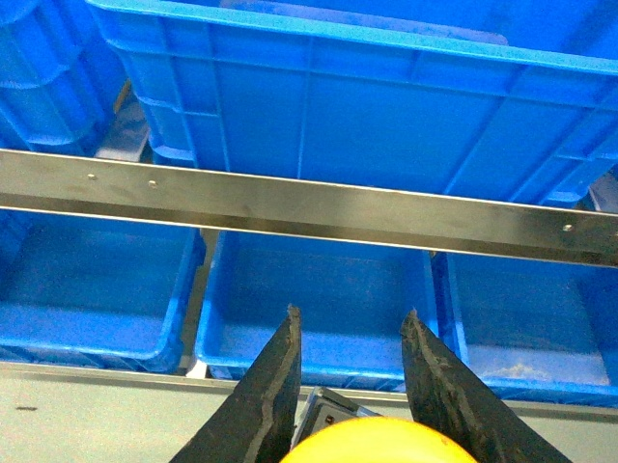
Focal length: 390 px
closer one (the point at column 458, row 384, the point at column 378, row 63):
the point at column 458, row 384
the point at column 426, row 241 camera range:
0.42 metres
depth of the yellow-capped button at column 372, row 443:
0.06 metres
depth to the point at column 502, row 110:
0.27 metres
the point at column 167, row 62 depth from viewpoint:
0.25 metres
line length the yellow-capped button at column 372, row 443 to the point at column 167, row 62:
0.26 metres
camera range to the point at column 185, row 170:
0.34 metres
